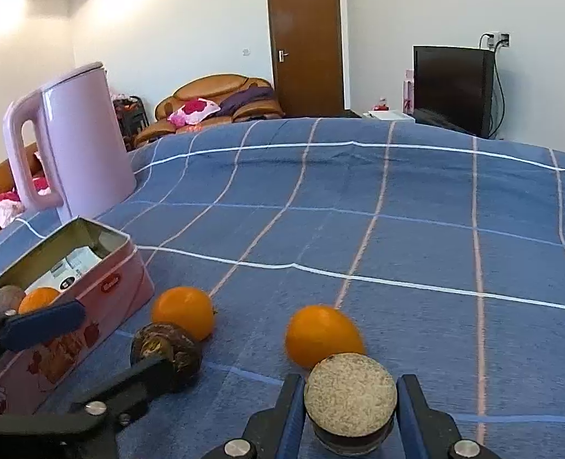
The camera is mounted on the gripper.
<question>Would you say the spot at pixel (563, 276) lies more than 450 millimeters from where the camera is?</question>
<answer>no</answer>
<question>How far is the spot at pixel (338, 9) from me, looking through this camera?</question>
<answer>Around 3634 millimeters.</answer>
<question>What distance is the spot at pixel (196, 317) from the camera at?</question>
<answer>Around 184 millimeters.</answer>
<question>how far away is the spot at pixel (378, 346) from the camera in this shot</question>
<answer>It's 169 millimeters away.</answer>
<question>distance camera the spot at pixel (522, 155)</question>
<answer>Roughly 270 millimeters.</answer>
<question>Distance from camera to the spot at pixel (105, 269): does it exceed 100 millimeters?</question>
<answer>yes</answer>
